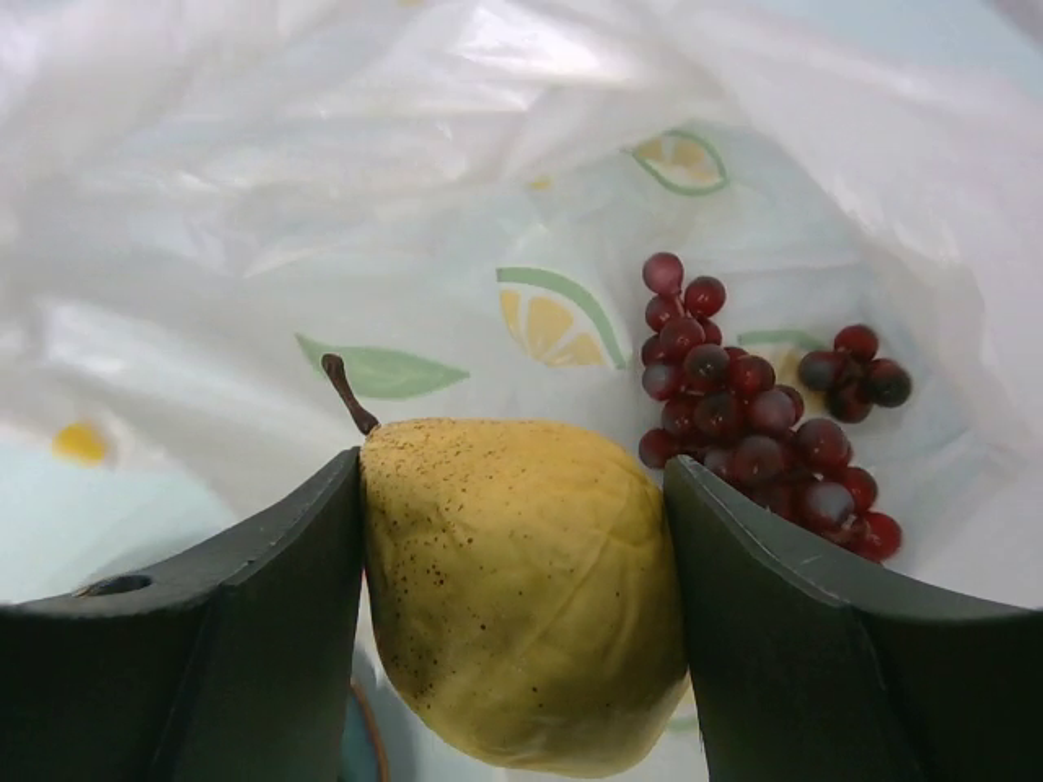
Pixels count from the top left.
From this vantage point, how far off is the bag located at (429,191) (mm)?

Roughly 359 mm from the viewpoint.

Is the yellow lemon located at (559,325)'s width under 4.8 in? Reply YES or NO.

YES

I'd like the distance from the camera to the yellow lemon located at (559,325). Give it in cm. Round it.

It's about 34 cm away.

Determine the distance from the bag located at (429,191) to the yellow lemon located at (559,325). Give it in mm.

About 107 mm.

